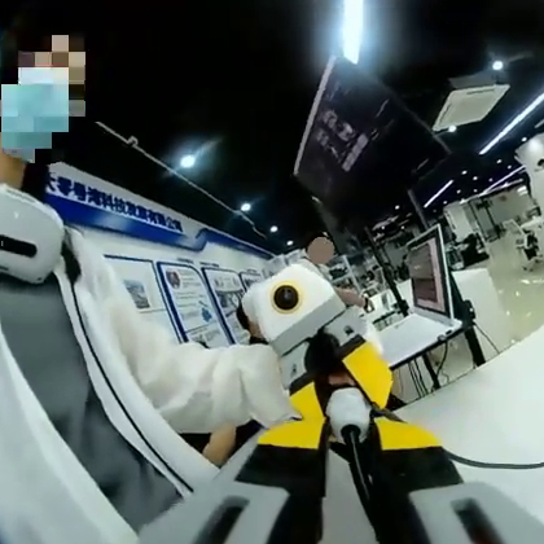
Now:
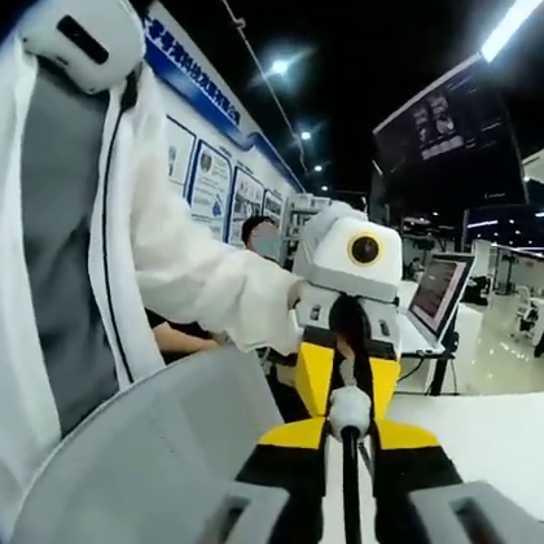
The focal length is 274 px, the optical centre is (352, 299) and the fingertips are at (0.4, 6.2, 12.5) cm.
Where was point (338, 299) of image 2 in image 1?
[309, 346]
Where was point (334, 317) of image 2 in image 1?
[309, 361]
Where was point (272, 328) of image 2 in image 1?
[278, 400]
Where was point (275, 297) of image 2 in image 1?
[267, 374]
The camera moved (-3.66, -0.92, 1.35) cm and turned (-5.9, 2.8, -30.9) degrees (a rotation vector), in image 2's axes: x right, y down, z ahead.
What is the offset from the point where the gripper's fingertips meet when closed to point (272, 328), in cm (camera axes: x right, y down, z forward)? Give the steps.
In image 1: (278, 400)
Lens distortion: too large to triangulate
Depth by eye: about 32.5 cm
Right of the camera: about -9.8 cm
Down from the camera: about 3.5 cm
From the fingertips = (right, down, depth) - fingertips = (-9.8, 3.5, 32.5) - (0.4, 6.2, 12.5) = (-10.2, -2.7, 20.0) cm
Is that point where the fingertips would close? no
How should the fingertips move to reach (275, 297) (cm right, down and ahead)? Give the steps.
In image 1: (267, 374)
Lens distortion: too large to triangulate
Depth by eye: about 31.8 cm
Right of the camera: about -9.2 cm
Down from the camera: about -0.3 cm
From the fingertips = (right, down, depth) - fingertips = (-9.2, -0.3, 31.8) - (0.4, 6.2, 12.5) = (-9.6, -6.5, 19.3) cm
Is that point where the fingertips would close? no
